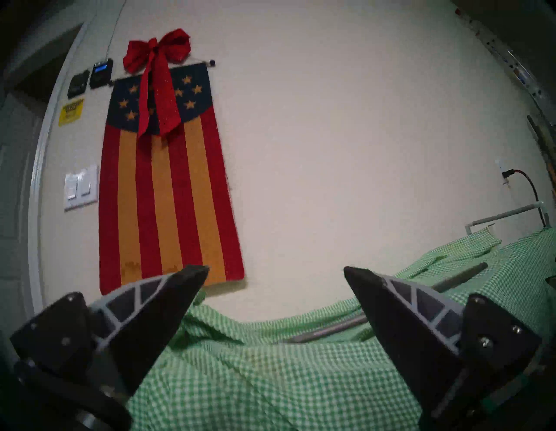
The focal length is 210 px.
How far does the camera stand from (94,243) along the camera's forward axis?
18.24 inches

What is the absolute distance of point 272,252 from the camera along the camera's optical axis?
53.5cm

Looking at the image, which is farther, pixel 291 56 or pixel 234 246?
pixel 291 56

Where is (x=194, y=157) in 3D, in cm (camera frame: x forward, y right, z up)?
(56.5, -22.4, 15.6)

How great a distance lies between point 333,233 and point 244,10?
101.4 centimetres

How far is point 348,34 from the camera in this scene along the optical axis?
2.631ft

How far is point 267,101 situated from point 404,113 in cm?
49.9

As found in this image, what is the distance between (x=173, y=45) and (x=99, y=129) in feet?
1.34

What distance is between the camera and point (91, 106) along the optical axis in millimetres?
573

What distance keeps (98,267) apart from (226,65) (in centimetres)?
72.6

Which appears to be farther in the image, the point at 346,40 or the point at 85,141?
the point at 346,40

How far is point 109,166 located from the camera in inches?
20.51

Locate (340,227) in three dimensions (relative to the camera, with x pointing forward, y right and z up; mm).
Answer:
(575, 174, -35)

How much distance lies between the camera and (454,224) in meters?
0.61

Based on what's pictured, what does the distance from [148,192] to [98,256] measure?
19.9 cm

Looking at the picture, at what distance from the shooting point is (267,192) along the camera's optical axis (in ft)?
1.89

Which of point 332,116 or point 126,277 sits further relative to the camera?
point 332,116

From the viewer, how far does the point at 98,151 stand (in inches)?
21.06

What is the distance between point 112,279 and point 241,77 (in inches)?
27.58

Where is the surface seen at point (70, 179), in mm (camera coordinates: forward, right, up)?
(502, -591, 99)

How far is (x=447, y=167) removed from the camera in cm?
66.4
